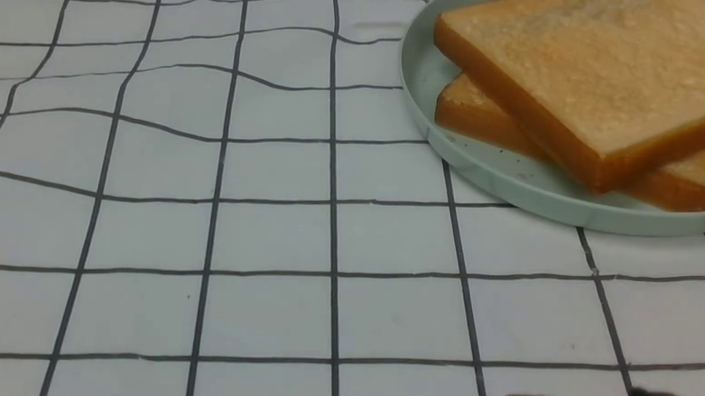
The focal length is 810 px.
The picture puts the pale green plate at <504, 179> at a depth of thirty-two centimetres.
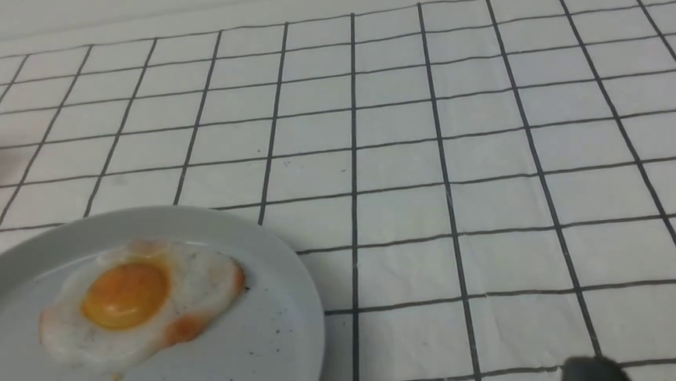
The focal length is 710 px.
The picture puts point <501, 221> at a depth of thirty-three centimetres.
